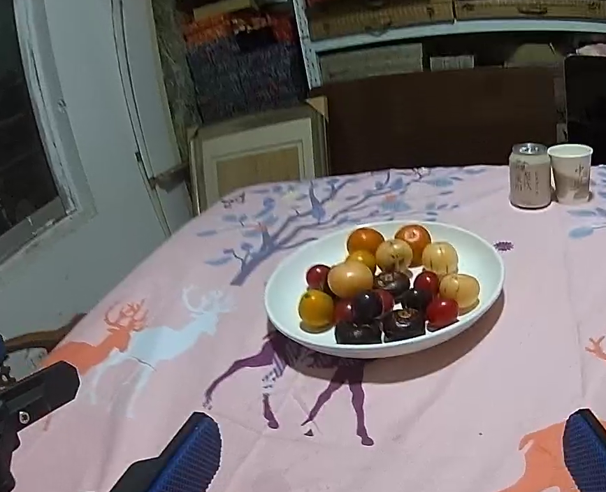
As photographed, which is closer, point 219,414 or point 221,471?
point 221,471

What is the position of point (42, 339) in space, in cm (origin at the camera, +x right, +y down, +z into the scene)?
(-57.8, 17.8, 79.9)

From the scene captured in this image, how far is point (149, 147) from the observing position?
1.751 metres

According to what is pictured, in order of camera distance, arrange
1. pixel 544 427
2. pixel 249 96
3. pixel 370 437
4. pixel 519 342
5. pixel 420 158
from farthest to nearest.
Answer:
pixel 249 96, pixel 420 158, pixel 519 342, pixel 370 437, pixel 544 427

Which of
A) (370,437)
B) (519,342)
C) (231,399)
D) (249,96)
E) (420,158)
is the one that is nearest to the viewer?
(370,437)

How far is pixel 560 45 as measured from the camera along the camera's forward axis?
3.983ft

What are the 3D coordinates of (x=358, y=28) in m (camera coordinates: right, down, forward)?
(0.166, -0.799, 1.425)

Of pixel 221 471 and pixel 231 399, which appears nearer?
pixel 221 471

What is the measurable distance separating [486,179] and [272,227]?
0.387m

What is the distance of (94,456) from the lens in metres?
0.347

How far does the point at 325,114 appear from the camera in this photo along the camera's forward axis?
1.576 m

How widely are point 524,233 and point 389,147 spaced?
3.519 ft

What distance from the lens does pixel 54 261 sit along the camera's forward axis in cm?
137.5

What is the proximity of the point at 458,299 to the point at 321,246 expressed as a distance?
0.705ft

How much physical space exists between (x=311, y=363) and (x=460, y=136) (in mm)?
1254

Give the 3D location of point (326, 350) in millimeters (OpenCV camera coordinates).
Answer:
(19, 91, 369)

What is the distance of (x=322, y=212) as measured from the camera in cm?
75.9

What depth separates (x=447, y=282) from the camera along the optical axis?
15.60 inches

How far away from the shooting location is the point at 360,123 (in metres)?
1.555

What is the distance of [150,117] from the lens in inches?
68.39

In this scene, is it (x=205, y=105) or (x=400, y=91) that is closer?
(x=400, y=91)

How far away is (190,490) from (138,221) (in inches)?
69.43

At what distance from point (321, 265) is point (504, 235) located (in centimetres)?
25.5
